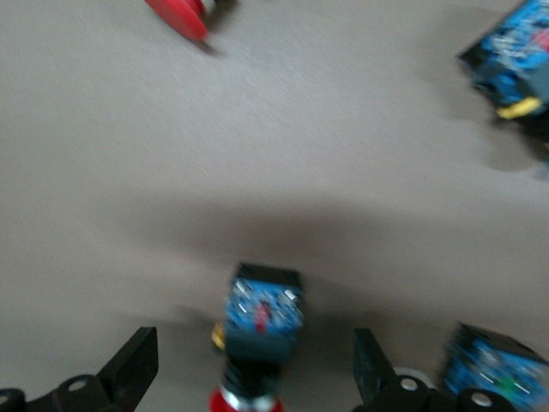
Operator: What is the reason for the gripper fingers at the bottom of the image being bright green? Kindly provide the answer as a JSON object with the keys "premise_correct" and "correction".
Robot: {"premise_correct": false, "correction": "The gripper fingers at the bottom of the image are black, not bright green."}
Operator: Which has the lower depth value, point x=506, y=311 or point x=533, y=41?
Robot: point x=533, y=41
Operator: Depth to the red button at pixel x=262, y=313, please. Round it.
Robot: roughly 17 cm
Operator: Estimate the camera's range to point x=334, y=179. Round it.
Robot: roughly 18 cm
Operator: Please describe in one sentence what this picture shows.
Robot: The picture is a blurry view of a pale grey surface with several dark objects bearing blue patterned faces, some red objects, and black gripper fingers at the bottom edge.
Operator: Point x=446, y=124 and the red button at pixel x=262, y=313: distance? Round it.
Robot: roughly 13 cm
